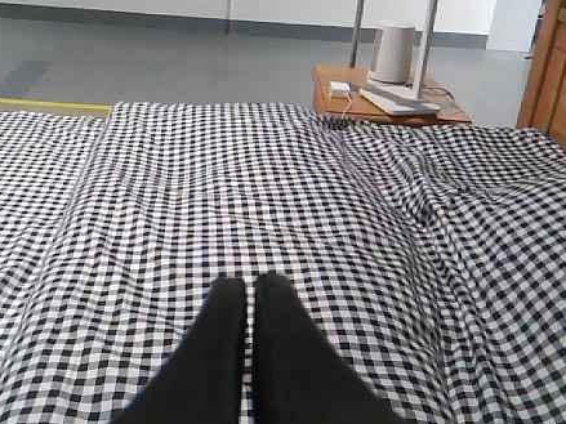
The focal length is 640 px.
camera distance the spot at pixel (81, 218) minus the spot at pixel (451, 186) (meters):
-0.206
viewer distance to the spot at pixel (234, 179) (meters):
1.092
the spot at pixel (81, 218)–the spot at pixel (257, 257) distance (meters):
0.273
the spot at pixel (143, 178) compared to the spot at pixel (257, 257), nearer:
spot at pixel (257, 257)
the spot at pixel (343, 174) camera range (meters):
1.106
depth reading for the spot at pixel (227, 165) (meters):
1.156
